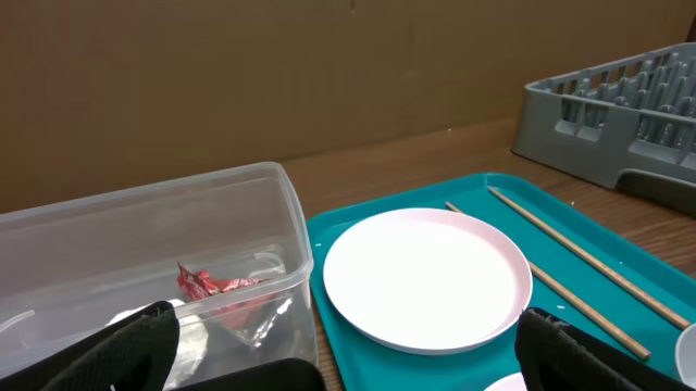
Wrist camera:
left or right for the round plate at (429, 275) The answer is right.
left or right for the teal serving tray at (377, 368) The answer is right.
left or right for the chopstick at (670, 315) The answer is right.
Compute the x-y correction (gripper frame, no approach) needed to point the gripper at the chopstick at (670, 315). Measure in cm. Aligning the claw with the chopstick at (670, 315) in the end effector's frame takes 25.7 centimeters to the right and 13.5 centimeters down.
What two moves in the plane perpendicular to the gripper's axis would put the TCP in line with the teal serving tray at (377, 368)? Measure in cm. The gripper should go 2.3 centimeters to the right and 16.3 centimeters down.
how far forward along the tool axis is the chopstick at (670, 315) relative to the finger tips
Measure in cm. Close to 13.8 centimeters.
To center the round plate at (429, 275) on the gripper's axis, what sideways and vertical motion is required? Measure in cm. The sideways and vertical offset from the gripper's axis to the round plate at (429, 275) is 7.9 centimeters to the right and 14.6 centimeters down.
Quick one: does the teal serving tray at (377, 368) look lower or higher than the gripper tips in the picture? The teal serving tray at (377, 368) is lower in the picture.
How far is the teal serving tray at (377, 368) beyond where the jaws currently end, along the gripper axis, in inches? About 4.4 inches.
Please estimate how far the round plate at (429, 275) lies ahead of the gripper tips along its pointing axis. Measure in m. The round plate at (429, 275) is 0.203 meters ahead.
